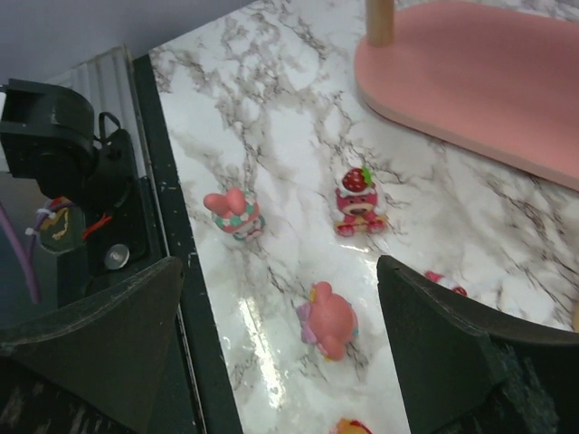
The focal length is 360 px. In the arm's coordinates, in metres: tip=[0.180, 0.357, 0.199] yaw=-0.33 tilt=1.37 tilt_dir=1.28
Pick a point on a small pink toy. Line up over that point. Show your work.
Small pink toy: pixel (328, 320)
Where the gripper would land: (319, 328)
Error right in the image ≈ 0.008 m
Error up in the image ≈ 0.005 m
Image right, in the arm's axes = (cos(yaw), sin(yaw)) = (cos(-0.33), sin(-0.33)) = (0.946, -0.324)
Image up, in the arm's axes = (-sin(yaw), cos(yaw)) = (0.324, 0.946)
Move = error right × image right + error up × image up = 0.008 × (0.946, -0.324) + 0.005 × (0.324, 0.946) = (0.009, 0.002) m
New position = tip + move = (0.180, 0.357) + (0.009, 0.002) = (0.189, 0.359) m
Length of the move = √(0.009² + 0.002²) = 0.009 m
Lined up before moving (within 0.02 m)? 0.009 < 0.02, so yes
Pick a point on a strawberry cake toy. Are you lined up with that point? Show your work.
Strawberry cake toy: pixel (358, 201)
Where the gripper would land: (319, 328)
Error right in the image ≈ 0.039 m
Error up in the image ≈ 0.104 m
Image right, in the arm's axes = (cos(yaw), sin(yaw)) = (cos(-0.33), sin(-0.33)) = (0.946, -0.324)
Image up, in the arm's axes = (-sin(yaw), cos(yaw)) = (0.324, 0.946)
Move = error right × image right + error up × image up = 0.039 × (0.946, -0.324) + 0.104 × (0.324, 0.946) = (0.071, 0.086) m
New position = tip + move = (0.180, 0.357) + (0.071, 0.086) = (0.251, 0.443) m
Length of the move = √(0.071² + 0.086²) = 0.112 m
Lined up (within 0.02 m)? 0.112 ≥ 0.02, so no
